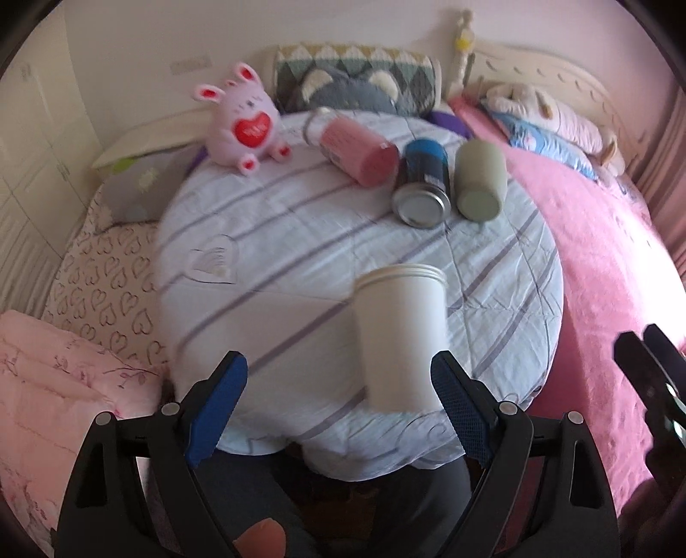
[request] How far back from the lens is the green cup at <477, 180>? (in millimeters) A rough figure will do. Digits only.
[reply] 259
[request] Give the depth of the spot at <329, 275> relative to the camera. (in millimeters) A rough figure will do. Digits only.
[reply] 246
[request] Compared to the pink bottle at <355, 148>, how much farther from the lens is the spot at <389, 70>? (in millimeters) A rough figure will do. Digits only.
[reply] 520
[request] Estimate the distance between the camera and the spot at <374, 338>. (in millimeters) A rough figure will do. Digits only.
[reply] 174
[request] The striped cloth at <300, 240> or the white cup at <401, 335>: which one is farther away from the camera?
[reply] striped cloth
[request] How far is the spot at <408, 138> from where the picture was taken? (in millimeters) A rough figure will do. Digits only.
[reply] 407
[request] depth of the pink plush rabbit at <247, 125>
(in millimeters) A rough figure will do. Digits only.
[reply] 296
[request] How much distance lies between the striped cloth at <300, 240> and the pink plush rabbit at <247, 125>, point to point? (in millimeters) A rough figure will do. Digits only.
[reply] 190
